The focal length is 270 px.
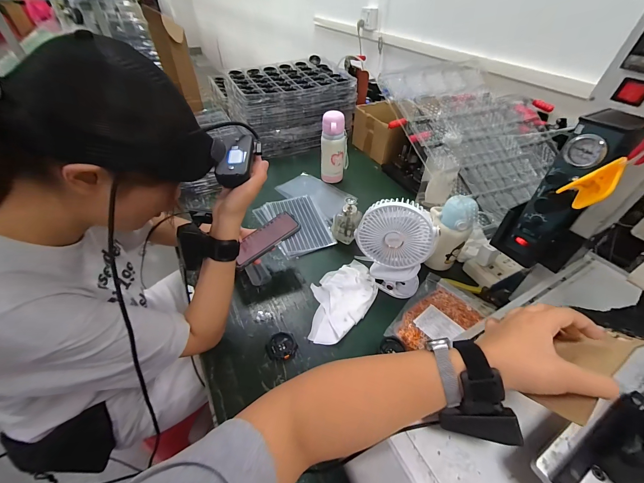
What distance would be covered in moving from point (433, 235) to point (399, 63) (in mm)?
1250

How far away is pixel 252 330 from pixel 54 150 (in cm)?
38.8

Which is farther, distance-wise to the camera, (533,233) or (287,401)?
(533,233)

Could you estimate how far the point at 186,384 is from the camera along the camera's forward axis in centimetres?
59.8

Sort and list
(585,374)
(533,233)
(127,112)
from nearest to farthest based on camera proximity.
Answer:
(585,374), (127,112), (533,233)

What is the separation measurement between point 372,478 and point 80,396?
0.497m

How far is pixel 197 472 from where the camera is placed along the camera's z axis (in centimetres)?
20.2

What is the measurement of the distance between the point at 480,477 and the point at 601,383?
0.145 m

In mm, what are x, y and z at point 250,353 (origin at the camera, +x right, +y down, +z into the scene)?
(-129, 201, 490)

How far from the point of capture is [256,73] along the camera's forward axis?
1.039 metres

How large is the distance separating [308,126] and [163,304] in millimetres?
784

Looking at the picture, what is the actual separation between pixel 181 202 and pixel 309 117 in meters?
0.558

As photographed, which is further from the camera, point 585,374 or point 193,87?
point 193,87

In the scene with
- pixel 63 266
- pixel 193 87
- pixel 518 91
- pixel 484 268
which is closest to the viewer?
pixel 63 266

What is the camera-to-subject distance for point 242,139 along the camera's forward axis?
0.427 meters

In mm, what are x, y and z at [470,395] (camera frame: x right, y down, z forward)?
(138, 142, 251)

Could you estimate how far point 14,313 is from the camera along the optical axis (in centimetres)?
28.6

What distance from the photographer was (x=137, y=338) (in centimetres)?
37.0

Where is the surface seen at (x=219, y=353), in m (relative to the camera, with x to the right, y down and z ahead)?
(-0.183, 0.199, 0.485)

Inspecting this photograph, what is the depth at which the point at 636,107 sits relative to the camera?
0.329 m

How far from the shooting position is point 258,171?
15.68 inches

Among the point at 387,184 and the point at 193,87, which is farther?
the point at 193,87

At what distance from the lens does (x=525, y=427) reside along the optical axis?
0.304 meters
